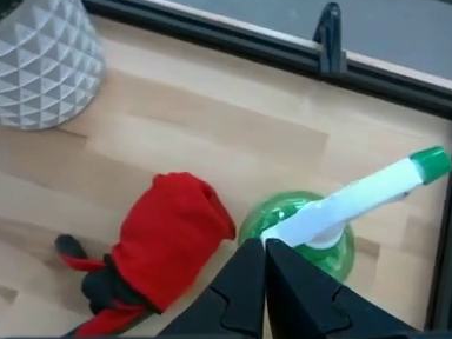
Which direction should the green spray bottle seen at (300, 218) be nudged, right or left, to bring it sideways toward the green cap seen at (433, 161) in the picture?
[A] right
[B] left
A
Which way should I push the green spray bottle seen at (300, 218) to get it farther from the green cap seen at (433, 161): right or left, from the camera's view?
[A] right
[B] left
B
